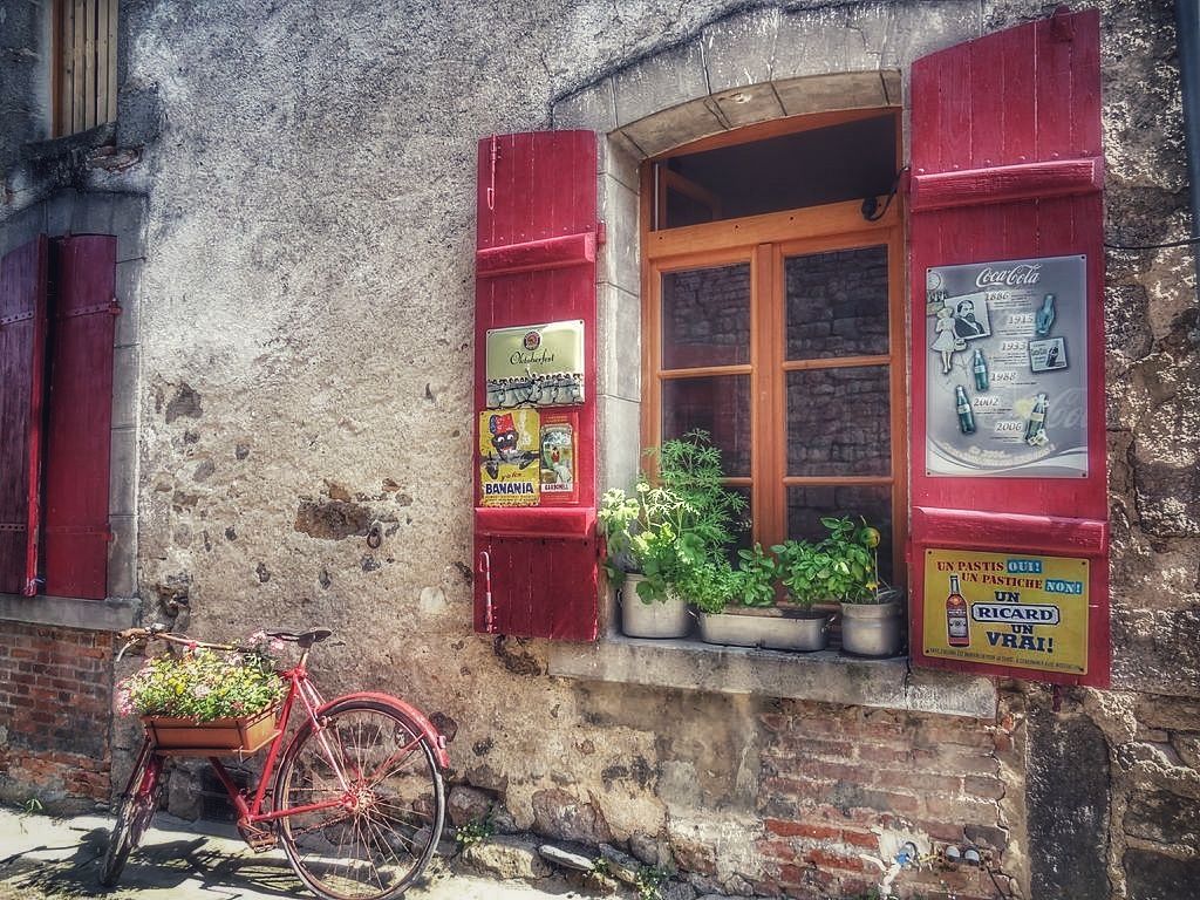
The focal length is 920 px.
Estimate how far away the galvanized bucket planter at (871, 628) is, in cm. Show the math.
Endpoints: (886, 591), (886, 657)
Physical size ≈ 22.5 cm
Apparent size = 657 - 591 = 66 px
Depth = focal length × physical size / apparent size = 920 × 22.5 / 66 = 313.6 cm
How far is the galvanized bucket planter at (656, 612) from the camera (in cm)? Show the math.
Endpoints: (620, 606), (688, 606)
Physical size ≈ 25.8 cm
Apparent size = 688 - 620 = 68 px
Depth = focal length × physical size / apparent size = 920 × 25.8 / 68 = 349.1 cm
